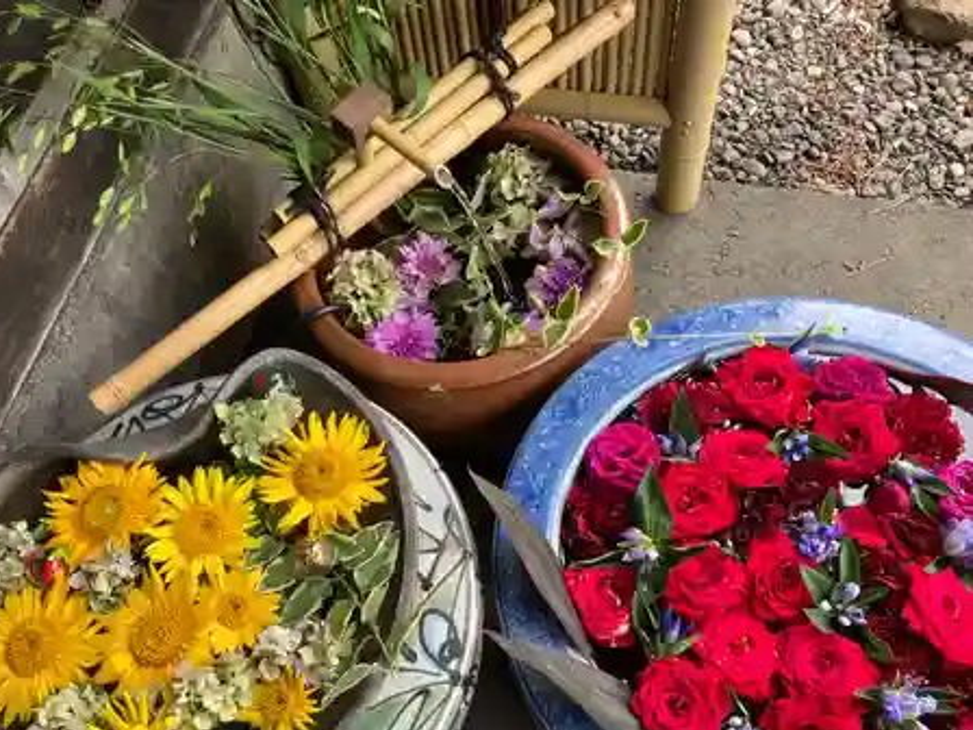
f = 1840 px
Where along the depth axis is the terracotta flower pot located at (x=507, y=368), counting from the camera?
(A) 3.1 m
(B) 6.7 m
(C) 1.4 m
=> C
How far into the scene is the bamboo pole located at (x=392, y=157), counting from the camera?
(A) 2.5 m
(B) 1.4 m
(C) 4.4 m
=> B
is the hydrangea blossom located at (x=365, y=285) further away than 3 m from cam
(A) No
(B) Yes
=> A
Need depth of the spot at pixel (x=858, y=405) from the camera.
(A) 0.7 m
(B) 1.3 m
(C) 0.4 m
(D) 2.5 m
=> B
How far off is the spot at pixel (x=852, y=439) from whoever took this picture?
(A) 0.5 m
(B) 1.3 m
(C) 0.8 m
=> B
what is distance between the bamboo pole located at (x=392, y=157) and the spot at pixel (x=858, y=405)
(A) 0.4 m
(B) 0.2 m
=> A
Say the depth of the spot at pixel (x=559, y=576).
(A) 1.3 m
(B) 0.7 m
(C) 2.2 m
=> A
